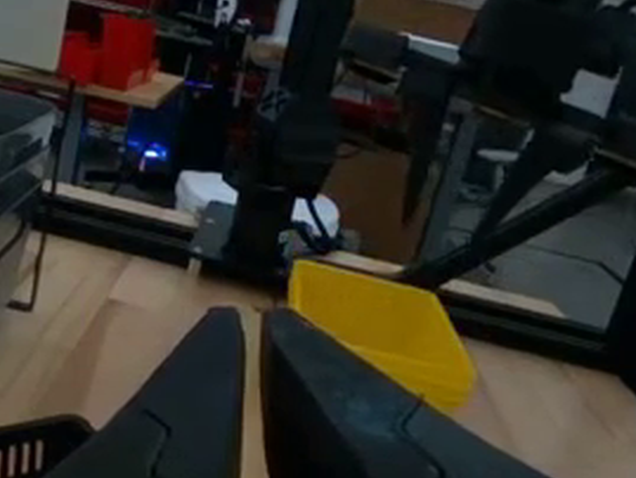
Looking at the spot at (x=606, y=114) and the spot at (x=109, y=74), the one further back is the spot at (x=109, y=74).
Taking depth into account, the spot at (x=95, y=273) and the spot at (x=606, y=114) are 0.442 m apart.
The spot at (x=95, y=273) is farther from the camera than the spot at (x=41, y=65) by 0.102 m.
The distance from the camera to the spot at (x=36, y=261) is 0.640 m.
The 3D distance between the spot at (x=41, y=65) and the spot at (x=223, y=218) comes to 0.264 m.
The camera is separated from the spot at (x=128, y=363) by 0.546 m.
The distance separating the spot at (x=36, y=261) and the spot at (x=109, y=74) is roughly 1.682 m.
